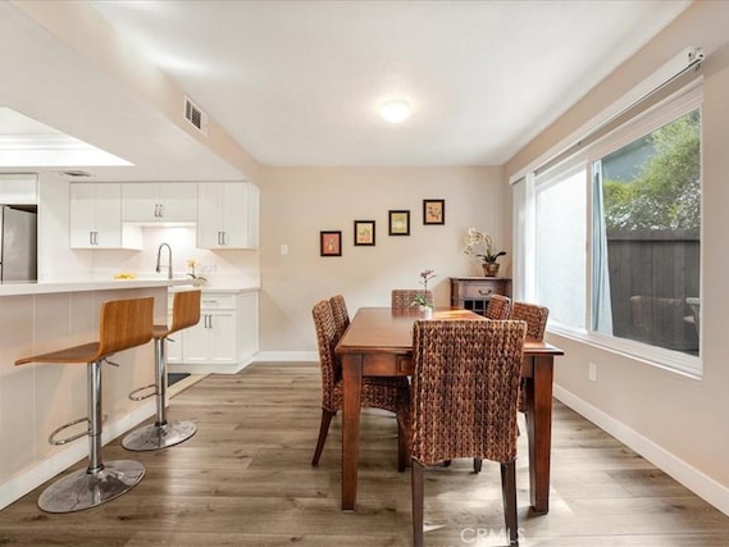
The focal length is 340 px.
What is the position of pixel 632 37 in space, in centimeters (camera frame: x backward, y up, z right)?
(-191, 136, 155)

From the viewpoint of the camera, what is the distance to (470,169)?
4.28 meters

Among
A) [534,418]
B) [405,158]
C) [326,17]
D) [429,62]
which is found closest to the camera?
[534,418]

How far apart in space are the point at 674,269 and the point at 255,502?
8.48ft

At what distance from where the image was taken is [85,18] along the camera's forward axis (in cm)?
170

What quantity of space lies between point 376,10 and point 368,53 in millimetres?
327

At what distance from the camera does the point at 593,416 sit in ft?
7.96

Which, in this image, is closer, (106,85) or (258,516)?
(258,516)

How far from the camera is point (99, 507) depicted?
1617 millimetres

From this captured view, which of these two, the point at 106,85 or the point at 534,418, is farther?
the point at 106,85

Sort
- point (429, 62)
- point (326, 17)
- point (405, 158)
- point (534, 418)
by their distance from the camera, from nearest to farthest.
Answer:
point (534, 418) < point (326, 17) < point (429, 62) < point (405, 158)

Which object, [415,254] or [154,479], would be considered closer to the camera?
[154,479]

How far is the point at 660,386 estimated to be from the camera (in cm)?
187

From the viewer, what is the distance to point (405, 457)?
1.86m

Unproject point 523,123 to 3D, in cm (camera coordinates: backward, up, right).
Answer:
(-305, 137, 145)

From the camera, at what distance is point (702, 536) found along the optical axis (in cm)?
137

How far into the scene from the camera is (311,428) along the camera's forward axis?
242cm

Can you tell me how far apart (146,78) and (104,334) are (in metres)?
1.60

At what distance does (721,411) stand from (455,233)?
301 centimetres

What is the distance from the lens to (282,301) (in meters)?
4.33

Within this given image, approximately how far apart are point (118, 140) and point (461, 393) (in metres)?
3.14

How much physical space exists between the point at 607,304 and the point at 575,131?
1.36 m

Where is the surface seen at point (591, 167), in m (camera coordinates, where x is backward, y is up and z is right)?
(-2.58, 0.83, 1.77)
